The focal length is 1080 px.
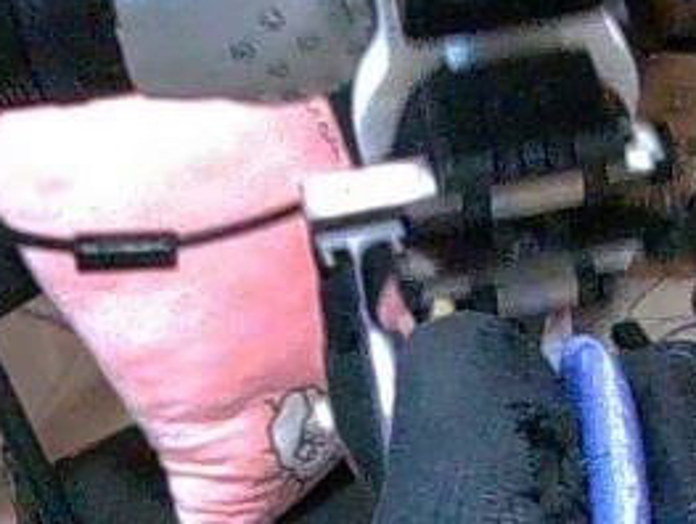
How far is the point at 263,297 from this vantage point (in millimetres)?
791

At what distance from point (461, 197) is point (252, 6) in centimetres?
9.2

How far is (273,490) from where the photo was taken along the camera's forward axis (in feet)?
2.710

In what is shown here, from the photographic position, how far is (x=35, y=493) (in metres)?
0.822

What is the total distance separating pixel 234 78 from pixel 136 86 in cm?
2.7

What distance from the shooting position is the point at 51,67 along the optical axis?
0.294 meters

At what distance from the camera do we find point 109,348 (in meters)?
0.786

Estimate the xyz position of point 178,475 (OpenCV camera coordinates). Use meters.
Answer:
(-0.125, 0.162, 0.821)

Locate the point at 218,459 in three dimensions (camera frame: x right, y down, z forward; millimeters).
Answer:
(-94, 148, 806)

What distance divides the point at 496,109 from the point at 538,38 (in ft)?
0.058

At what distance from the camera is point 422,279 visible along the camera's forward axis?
0.730ft

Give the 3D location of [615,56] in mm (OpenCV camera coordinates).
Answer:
(58, -44, 222)

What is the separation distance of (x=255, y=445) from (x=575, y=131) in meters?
0.626

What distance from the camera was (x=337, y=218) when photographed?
22.1 cm

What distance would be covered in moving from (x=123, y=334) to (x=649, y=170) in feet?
1.989

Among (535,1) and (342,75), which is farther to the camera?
(342,75)

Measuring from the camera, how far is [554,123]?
216 mm

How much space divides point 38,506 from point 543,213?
68.7 centimetres

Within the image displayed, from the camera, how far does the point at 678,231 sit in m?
0.225
